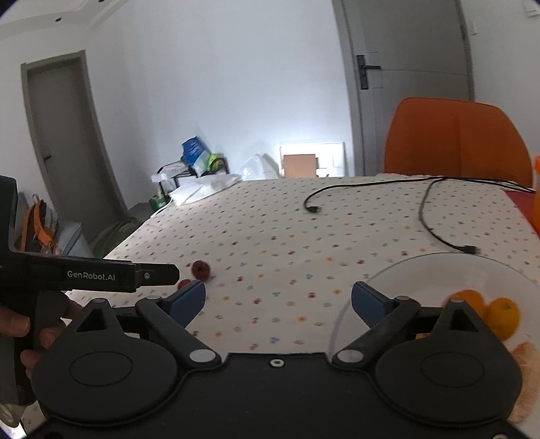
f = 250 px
If you measured straight from point column 268, row 137 to point column 350, row 94 with a ruler, what would you get, in feet? Roughly is fine. Answer in a sentence.
From point column 268, row 137 to point column 350, row 94 it is 2 feet.
Tell me the distance between the camera and point column 450, row 138. Measure in feet. Roughly is fine. Answer in a sentence.
Looking through the camera, point column 450, row 138 is about 2 feet away.
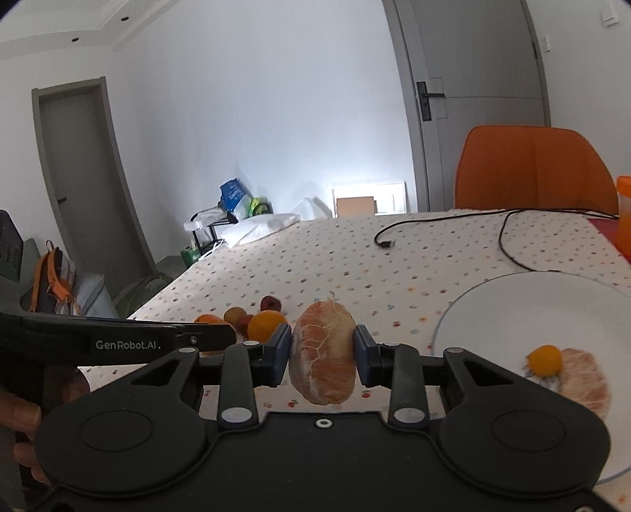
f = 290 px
If you measured straight from point column 406, row 376 to point column 127, row 151 with a ruler, what would you get, in feet? Roughly is fine. Answer in a sentence.
From point column 406, row 376 to point column 127, row 151 it is 10 feet.
